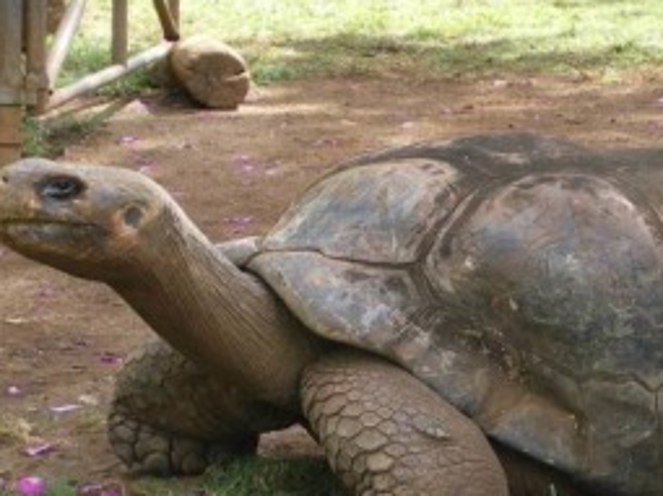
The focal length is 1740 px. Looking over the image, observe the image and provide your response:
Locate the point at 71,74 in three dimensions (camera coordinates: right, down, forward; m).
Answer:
(-1.41, -0.95, 9.71)

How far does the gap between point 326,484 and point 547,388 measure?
63 cm

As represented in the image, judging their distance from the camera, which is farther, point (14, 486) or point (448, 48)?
point (448, 48)

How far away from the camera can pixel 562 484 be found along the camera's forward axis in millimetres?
3512

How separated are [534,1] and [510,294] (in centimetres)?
964

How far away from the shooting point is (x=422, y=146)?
13.1 ft

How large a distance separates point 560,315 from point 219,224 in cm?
330

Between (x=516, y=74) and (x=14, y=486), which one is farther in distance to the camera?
(x=516, y=74)

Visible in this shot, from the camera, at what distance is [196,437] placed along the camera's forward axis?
3.99 meters

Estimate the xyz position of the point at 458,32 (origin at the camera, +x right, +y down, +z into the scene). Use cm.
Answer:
(83, -141, 1137)

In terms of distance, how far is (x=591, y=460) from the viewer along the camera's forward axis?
3418 mm

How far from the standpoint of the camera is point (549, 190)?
3625mm

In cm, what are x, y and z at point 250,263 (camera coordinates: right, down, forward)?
(-17, 3, 372)

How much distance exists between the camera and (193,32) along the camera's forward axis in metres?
11.5

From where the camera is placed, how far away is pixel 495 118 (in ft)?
27.9

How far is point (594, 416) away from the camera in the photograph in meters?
3.42

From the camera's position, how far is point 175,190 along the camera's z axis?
729 centimetres

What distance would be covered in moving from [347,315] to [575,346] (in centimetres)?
46

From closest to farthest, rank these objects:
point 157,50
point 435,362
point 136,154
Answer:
point 435,362, point 136,154, point 157,50

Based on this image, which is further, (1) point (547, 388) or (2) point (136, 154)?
(2) point (136, 154)

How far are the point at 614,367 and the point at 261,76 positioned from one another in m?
6.75

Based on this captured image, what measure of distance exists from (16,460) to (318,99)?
5.37 meters

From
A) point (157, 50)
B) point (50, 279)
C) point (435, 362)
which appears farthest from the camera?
point (157, 50)
